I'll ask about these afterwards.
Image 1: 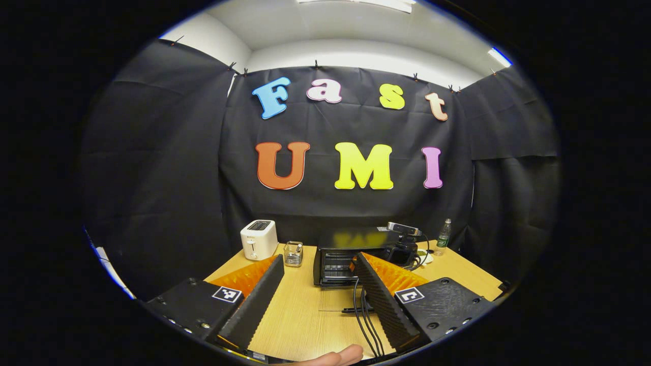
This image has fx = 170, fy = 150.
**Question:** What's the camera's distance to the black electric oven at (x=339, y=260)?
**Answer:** 22 in

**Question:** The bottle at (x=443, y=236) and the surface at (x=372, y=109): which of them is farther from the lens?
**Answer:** the surface at (x=372, y=109)

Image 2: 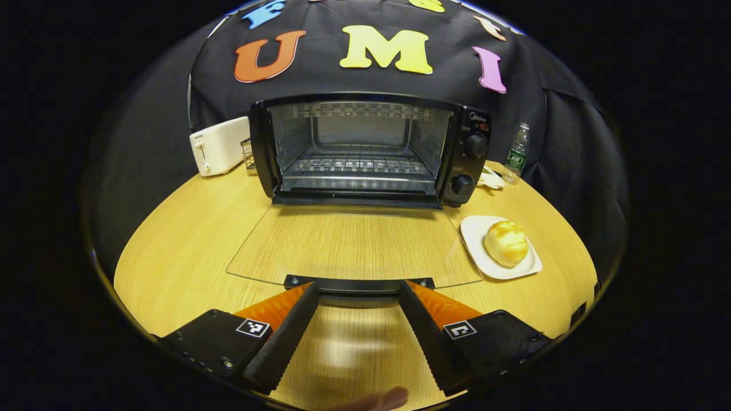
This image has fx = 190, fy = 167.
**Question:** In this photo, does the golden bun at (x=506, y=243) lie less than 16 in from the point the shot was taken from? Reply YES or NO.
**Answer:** YES

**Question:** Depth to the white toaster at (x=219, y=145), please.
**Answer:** 13 in

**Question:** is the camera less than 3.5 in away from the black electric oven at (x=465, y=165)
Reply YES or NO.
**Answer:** NO

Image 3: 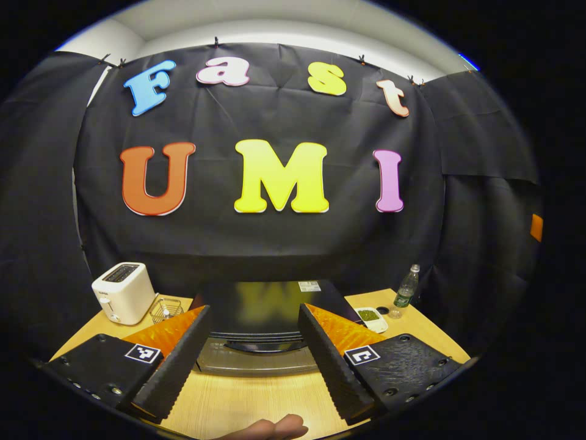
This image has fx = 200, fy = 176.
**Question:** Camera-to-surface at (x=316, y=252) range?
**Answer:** 27 in

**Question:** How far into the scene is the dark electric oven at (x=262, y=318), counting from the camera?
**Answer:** 11 in

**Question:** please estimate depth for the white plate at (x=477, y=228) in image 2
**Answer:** 10 in

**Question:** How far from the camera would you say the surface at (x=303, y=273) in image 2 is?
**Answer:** 7 in

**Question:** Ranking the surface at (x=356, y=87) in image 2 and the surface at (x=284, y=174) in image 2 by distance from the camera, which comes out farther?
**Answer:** the surface at (x=356, y=87) in image 2

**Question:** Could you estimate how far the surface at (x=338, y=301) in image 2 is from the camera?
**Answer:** 6 in

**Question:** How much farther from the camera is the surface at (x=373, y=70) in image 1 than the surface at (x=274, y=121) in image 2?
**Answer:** 27 in

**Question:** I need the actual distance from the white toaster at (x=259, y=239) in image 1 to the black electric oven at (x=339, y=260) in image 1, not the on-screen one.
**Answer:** 13 in

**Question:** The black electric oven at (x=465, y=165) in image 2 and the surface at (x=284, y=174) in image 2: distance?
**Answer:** 11 in

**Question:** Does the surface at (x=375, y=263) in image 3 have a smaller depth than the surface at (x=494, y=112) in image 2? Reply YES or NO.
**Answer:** NO

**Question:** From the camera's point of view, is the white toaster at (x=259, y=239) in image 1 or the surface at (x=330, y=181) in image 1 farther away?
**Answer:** the surface at (x=330, y=181) in image 1

